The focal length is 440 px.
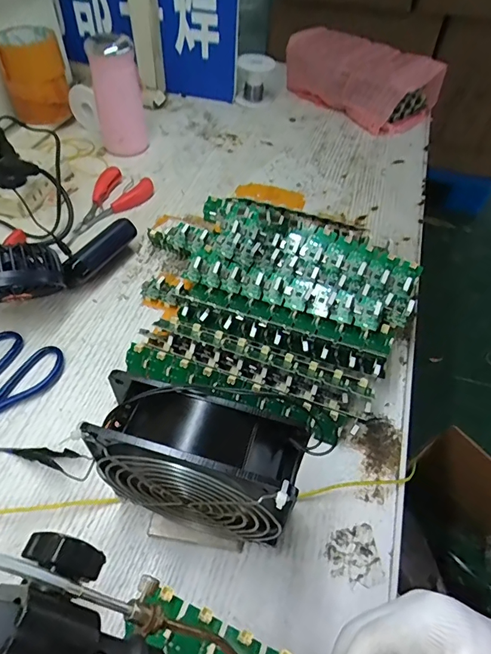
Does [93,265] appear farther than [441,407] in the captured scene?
No

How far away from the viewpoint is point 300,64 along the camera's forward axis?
0.711m

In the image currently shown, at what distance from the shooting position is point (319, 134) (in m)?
0.674

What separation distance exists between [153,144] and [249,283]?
345 mm

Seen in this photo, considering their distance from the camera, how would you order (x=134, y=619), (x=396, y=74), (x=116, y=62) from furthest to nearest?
(x=396, y=74) > (x=116, y=62) > (x=134, y=619)

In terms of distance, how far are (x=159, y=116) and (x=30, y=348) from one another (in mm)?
450

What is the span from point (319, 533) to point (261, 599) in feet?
0.192

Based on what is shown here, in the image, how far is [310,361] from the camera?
0.381m

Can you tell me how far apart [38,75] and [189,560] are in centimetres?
63.0

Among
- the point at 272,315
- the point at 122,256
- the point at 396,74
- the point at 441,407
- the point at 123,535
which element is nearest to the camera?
the point at 123,535

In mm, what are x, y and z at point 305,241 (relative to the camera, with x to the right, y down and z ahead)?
(59, -84, 432)

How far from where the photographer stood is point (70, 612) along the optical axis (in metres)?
0.162

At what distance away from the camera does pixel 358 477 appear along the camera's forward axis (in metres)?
0.346

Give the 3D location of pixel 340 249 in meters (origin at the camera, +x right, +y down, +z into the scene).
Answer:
(0.091, -0.075, 0.423)

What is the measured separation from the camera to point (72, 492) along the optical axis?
1.081 ft

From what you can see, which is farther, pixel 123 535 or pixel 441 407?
pixel 441 407

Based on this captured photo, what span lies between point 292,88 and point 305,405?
61.8 centimetres

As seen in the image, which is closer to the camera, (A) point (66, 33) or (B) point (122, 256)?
(B) point (122, 256)

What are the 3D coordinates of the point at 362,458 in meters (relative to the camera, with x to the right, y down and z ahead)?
(0.095, 0.107, 0.356)

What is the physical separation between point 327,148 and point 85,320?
0.433 meters

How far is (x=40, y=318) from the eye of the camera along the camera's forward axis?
17.10 inches

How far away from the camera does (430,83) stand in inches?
25.21

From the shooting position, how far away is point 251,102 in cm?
72.1
